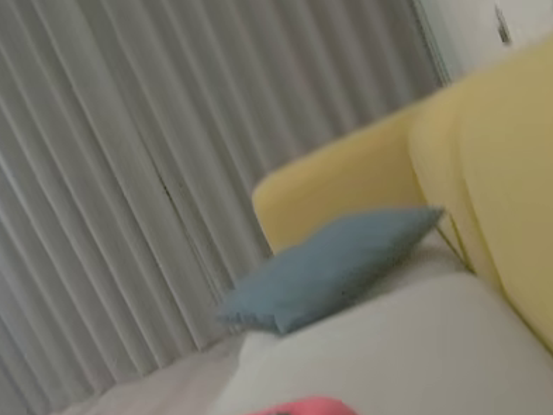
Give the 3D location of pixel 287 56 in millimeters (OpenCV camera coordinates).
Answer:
(58, -688, 3560)

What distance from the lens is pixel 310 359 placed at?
1.16 m

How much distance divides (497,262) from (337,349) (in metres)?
0.34

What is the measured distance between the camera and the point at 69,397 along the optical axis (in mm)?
3812

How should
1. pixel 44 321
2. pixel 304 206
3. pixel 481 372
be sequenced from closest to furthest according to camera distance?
pixel 481 372
pixel 304 206
pixel 44 321

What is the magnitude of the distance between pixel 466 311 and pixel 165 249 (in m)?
2.75

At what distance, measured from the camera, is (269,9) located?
3.55 metres

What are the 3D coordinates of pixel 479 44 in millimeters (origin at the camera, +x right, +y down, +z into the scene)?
(653, -508, 2391)

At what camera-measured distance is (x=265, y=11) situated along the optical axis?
139.94 inches

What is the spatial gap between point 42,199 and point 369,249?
102.80 inches

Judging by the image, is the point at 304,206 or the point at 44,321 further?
the point at 44,321

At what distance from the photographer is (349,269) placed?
1509 mm

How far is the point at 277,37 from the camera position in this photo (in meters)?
3.56

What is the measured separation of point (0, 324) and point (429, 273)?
9.870 feet

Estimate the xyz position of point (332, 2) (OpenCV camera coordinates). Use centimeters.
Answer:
(26.5, -92.0, 351.8)

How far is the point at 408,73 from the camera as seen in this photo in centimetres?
349.4

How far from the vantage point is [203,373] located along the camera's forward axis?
10.267 ft

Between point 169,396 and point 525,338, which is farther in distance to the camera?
point 169,396

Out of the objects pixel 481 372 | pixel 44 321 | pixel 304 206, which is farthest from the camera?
pixel 44 321

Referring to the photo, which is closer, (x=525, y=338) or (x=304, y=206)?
(x=525, y=338)

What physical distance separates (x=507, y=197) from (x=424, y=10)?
2.46 meters

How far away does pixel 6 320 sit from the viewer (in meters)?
3.82

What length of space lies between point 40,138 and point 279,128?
3.973 feet
